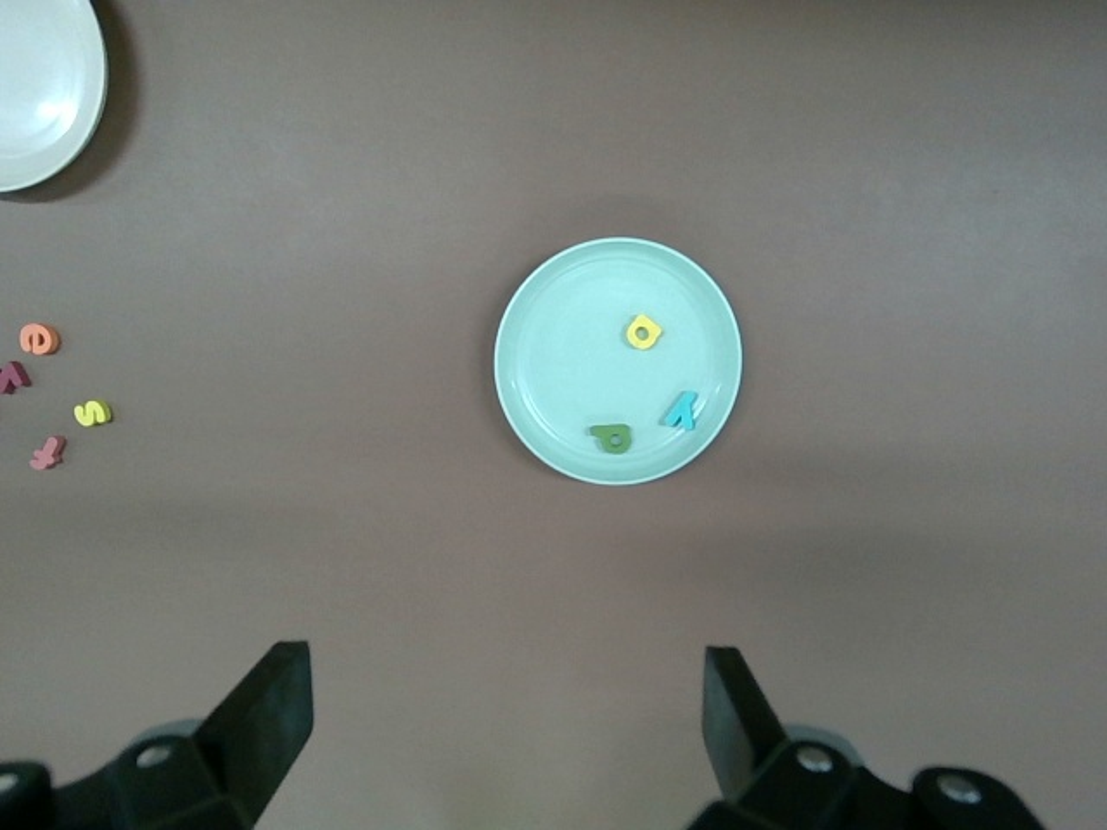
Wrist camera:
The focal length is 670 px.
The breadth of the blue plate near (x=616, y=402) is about 19.8 cm.
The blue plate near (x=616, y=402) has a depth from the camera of 56.2 cm.
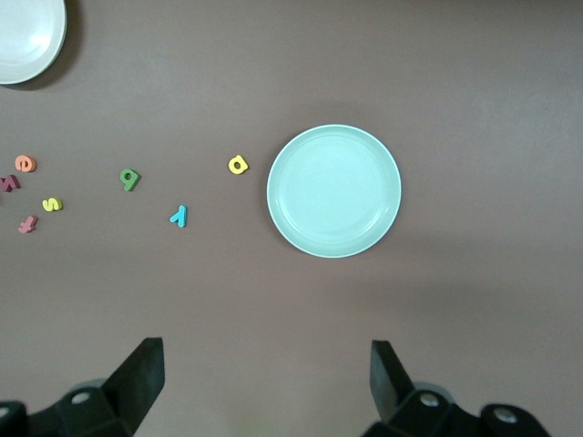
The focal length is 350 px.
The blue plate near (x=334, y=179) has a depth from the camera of 53.8 cm.
